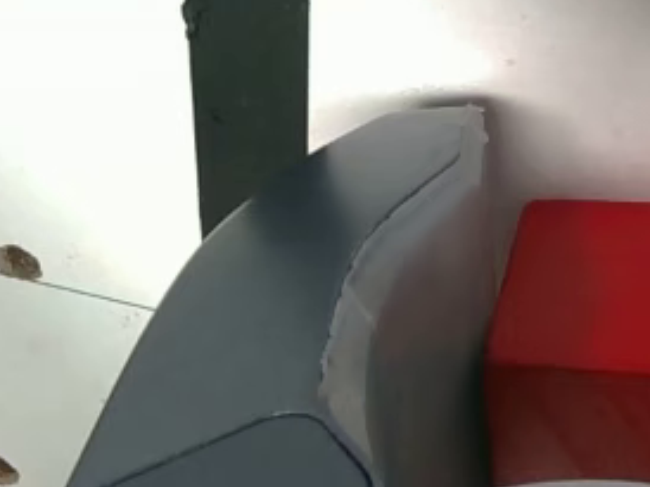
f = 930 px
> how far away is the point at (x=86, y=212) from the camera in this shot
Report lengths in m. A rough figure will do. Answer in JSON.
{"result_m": 0.18}
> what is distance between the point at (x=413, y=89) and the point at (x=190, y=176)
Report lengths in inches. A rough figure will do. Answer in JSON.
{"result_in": 2}
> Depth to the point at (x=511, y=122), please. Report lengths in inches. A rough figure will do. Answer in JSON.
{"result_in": 5}
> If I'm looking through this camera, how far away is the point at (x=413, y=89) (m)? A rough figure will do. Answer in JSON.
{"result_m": 0.14}
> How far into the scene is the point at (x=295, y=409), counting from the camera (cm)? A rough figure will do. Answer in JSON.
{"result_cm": 8}
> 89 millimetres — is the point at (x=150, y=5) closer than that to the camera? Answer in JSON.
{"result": false}
